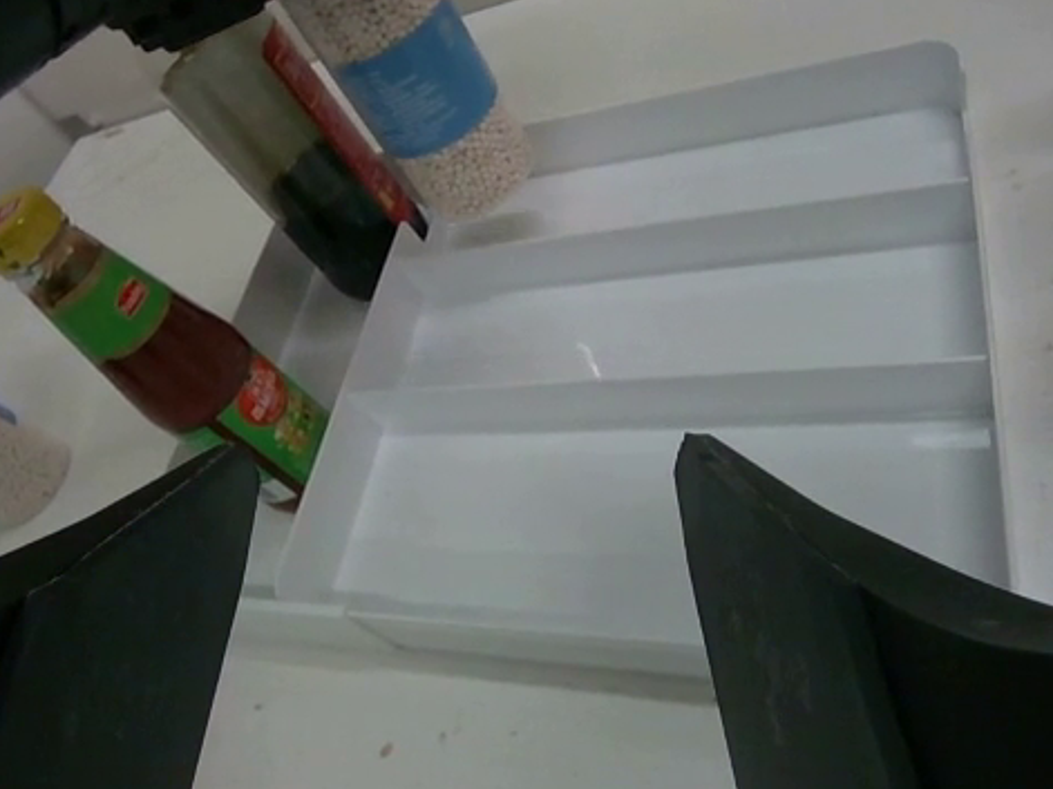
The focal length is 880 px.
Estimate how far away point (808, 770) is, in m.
0.089
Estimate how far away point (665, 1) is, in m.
0.536
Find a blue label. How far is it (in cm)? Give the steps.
Location: (423, 81)
Edge pixels: (367, 126), (480, 50)
Size in pixels = √((480 − 367)² + (126 − 50)²) = 136 px
Actual size ≈ 5.6 cm
Depth = focal length × actual size ÷ size in pixels = 880 × 5.6 ÷ 136 = 36.2 cm
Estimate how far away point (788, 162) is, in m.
0.412
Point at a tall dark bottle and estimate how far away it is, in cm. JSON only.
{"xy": [300, 170], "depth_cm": 41.9}
